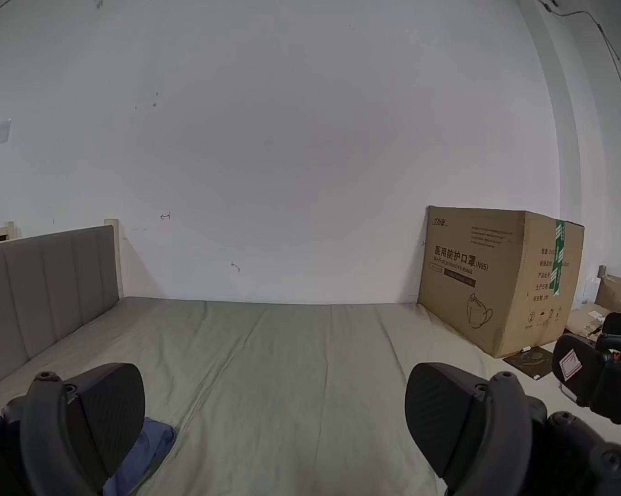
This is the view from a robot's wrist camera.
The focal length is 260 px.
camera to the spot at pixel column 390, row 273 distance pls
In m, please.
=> 1.242 metres from the camera.
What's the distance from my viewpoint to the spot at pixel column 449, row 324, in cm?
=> 99.7 centimetres.
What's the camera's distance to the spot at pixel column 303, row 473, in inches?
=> Its depth is about 12.9 inches.
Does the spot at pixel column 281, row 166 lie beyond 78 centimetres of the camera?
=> yes
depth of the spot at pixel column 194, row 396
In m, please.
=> Depth: 0.483 metres.
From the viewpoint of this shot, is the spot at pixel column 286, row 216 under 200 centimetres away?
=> yes
